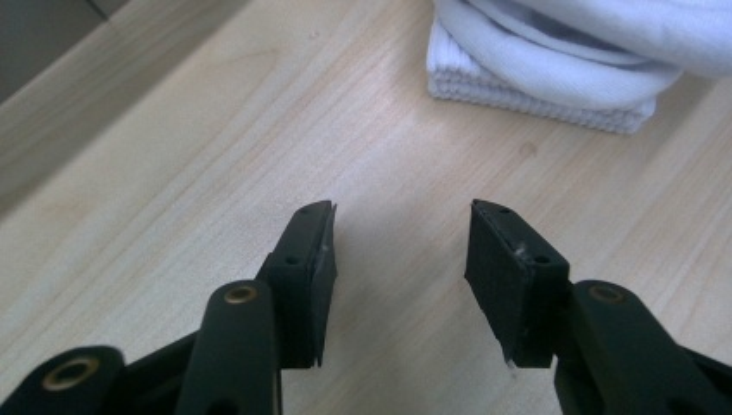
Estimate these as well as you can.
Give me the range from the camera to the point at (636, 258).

12.3 cm

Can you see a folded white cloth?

yes

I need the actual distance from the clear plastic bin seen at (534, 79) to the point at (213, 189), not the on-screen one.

I can't answer that: there isn't a clear plastic bin in the photo.

